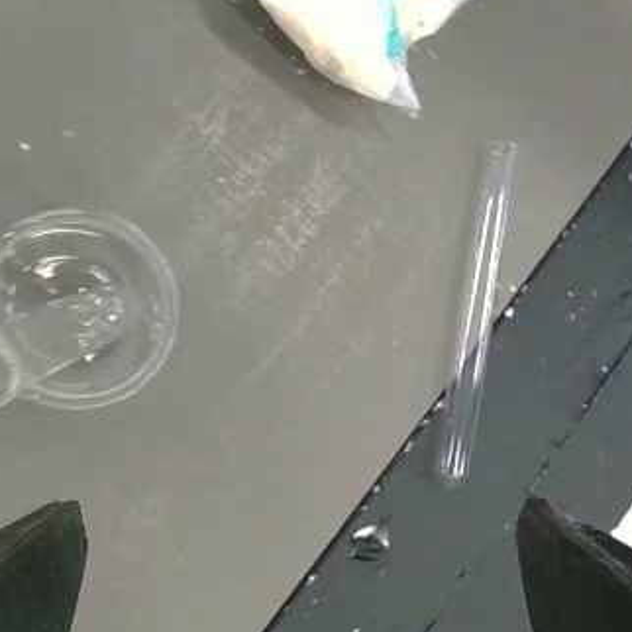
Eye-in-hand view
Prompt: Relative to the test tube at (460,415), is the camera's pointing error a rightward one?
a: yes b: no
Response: b

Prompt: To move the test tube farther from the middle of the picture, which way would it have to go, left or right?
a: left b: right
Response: b

